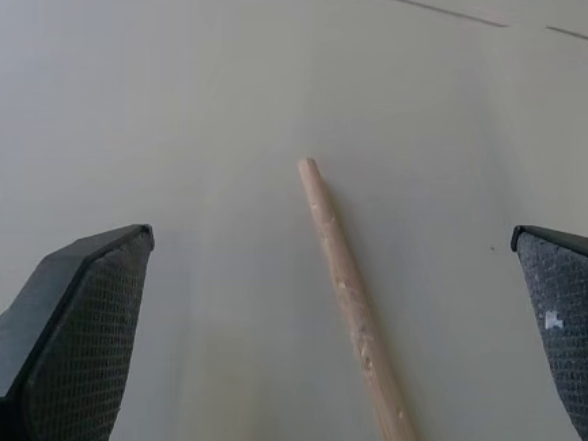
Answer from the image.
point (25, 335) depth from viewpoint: 6.2cm
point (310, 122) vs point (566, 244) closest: Point (566, 244)
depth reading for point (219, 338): 11.3cm
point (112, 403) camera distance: 7.8cm
